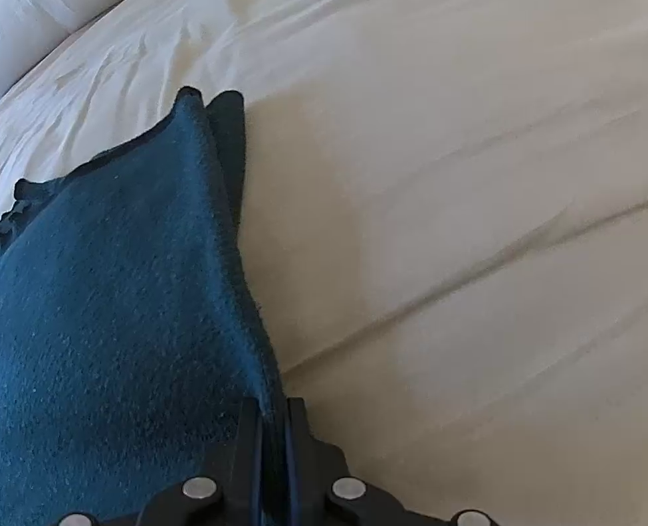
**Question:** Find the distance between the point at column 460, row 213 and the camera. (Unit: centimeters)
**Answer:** 14.4 centimetres

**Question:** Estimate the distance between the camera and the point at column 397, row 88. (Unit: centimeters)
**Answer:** 19.5 centimetres

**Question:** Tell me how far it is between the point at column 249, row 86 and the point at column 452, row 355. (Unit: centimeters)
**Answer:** 21.3 centimetres

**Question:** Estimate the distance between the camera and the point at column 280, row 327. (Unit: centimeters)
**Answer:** 14.4 centimetres

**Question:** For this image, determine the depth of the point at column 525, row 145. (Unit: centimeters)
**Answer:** 15.0 centimetres

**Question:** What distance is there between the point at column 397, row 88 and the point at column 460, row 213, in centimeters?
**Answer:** 8.8 centimetres

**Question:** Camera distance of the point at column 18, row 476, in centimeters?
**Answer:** 13.6 centimetres

